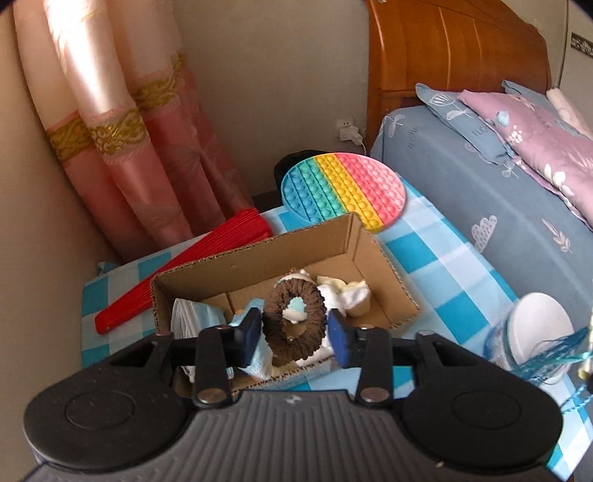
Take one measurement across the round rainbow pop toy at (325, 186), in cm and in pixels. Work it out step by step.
Real size ~ 19.9 cm
Endpoints: (282, 180), (405, 199)
Apparent size = sqrt((405 - 282)**2 + (199 - 180)**2) = 124 px
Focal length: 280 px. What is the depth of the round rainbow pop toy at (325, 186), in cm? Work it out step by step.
Distance = focal length * real size / apparent size = 280 * 19.9 / 124 = 44.9 cm
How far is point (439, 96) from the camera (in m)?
0.805
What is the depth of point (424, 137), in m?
0.768
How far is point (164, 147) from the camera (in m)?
0.420
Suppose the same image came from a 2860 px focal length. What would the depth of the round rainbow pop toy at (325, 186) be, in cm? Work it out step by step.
Distance = focal length * real size / apparent size = 2860 * 19.9 / 124 = 459.0 cm
